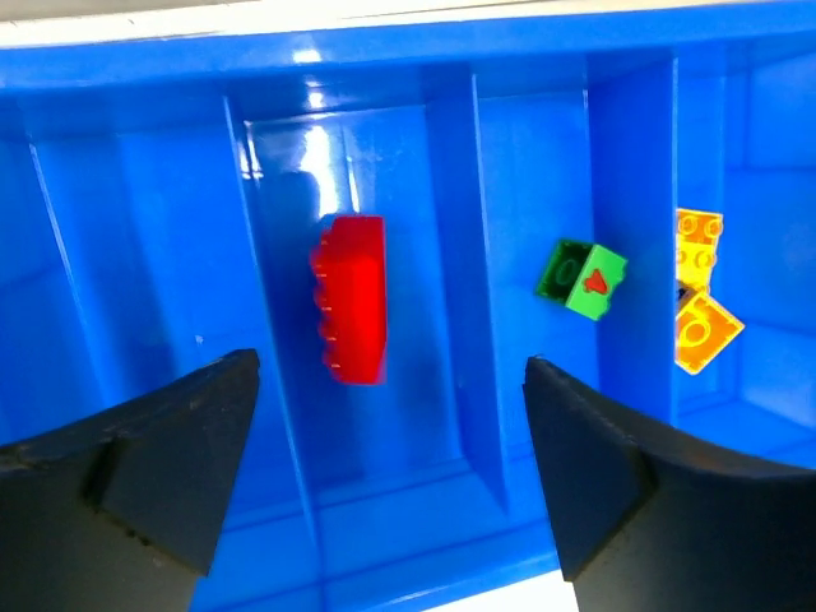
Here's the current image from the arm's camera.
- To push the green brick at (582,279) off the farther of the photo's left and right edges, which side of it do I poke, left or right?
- right
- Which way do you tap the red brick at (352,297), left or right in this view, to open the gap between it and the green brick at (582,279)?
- left
